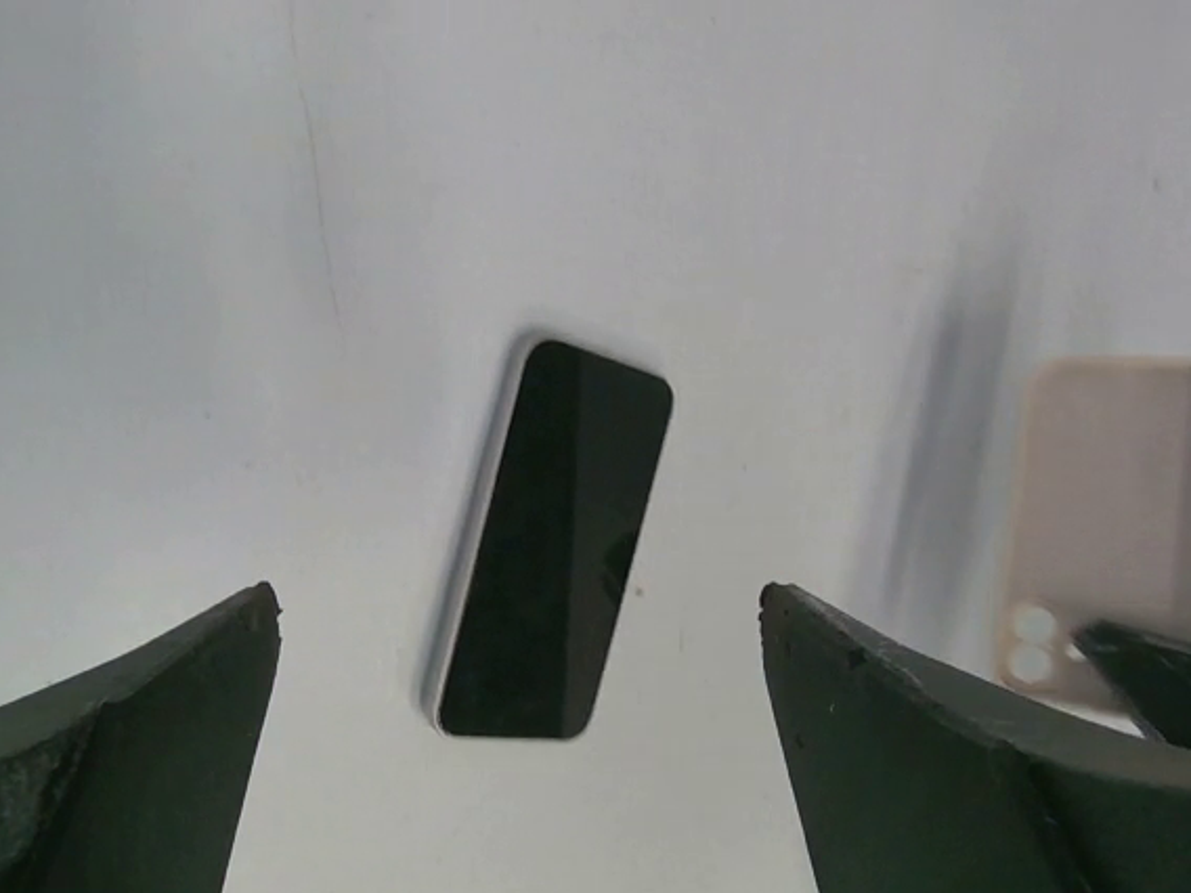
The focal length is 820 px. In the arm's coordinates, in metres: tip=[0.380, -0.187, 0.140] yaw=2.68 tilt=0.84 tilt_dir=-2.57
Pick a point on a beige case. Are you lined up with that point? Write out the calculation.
Beige case: pixel (1099, 535)
Going straight down, the gripper lands at: (318, 500)
Error right in the image ≈ 0.317 m
Error up in the image ≈ -0.033 m
Image right, in the arm's axes = (cos(yaw), sin(yaw)) = (cos(2.68), sin(2.68)) = (-0.895, 0.445)
Image up, in the arm's axes = (-sin(yaw), cos(yaw)) = (-0.445, -0.895)
Move = error right · image right + error up · image up = 0.317 · (-0.895, 0.445) + (-0.033) · (-0.445, -0.895) = (-0.269, 0.171) m
Goal = tip + move = (0.380, -0.187) + (-0.269, 0.171) = (0.111, -0.016) m
Distance to move = √((-0.269)² + 0.171²) = 0.319 m
Lined up (within 0.02 m)? 0.319 ≥ 0.02, so no
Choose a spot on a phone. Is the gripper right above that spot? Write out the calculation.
Phone: pixel (558, 512)
Going straight down, the gripper lands at: (318, 500)
Error right in the image ≈ 0.088 m
Error up in the image ≈ -0.012 m
Image right, in the arm's axes = (cos(yaw), sin(yaw)) = (cos(2.68), sin(2.68)) = (-0.895, 0.445)
Image up, in the arm's axes = (-sin(yaw), cos(yaw)) = (-0.445, -0.895)
Move = error right · image right + error up · image up = 0.088 · (-0.895, 0.445) + (-0.012) · (-0.445, -0.895) = (-0.073, 0.050) m
Goal = tip + move = (0.380, -0.187) + (-0.073, 0.050) = (0.307, -0.137) m
Distance to move = √((-0.073)² + 0.050²) = 0.088 m
Lined up (within 0.02 m)? 0.088 ≥ 0.02, so no
